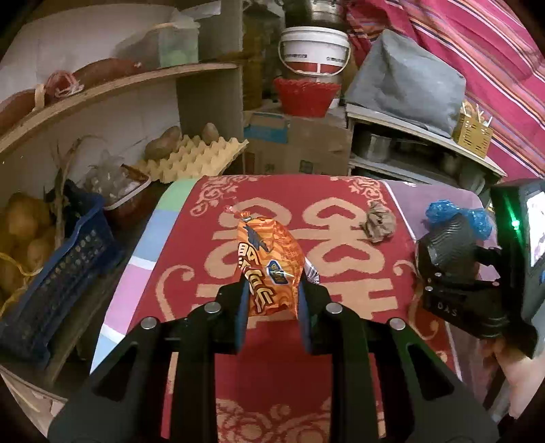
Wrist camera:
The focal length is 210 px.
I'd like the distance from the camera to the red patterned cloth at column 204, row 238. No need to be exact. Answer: about 10 in
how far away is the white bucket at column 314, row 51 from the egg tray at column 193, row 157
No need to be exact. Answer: about 25 in
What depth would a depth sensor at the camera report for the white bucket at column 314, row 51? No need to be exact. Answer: about 25 in
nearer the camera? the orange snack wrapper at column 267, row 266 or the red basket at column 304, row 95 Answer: the orange snack wrapper
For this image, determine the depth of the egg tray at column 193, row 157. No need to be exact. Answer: about 22 in
